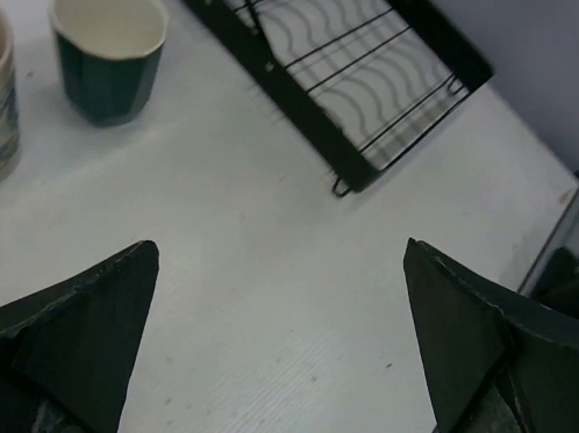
**Question:** Camera-to-dark teal cup at (108, 48) range?
**Answer:** Roughly 34.9 centimetres.

**Question:** Which is closer to where the photo was taken from, the spot at pixel (62, 144) or the spot at pixel (437, 137)?
**Answer:** The spot at pixel (62, 144) is nearer.

**Question:** Give me the depth of the spot at pixel (571, 98).
**Answer:** The spot at pixel (571, 98) sits about 64.7 centimetres away.

**Question:** Say whether the spot at pixel (142, 37) sits closer to the lens than the spot at pixel (528, 85) does. Write 1 for yes and 0 for no.
**Answer:** 1

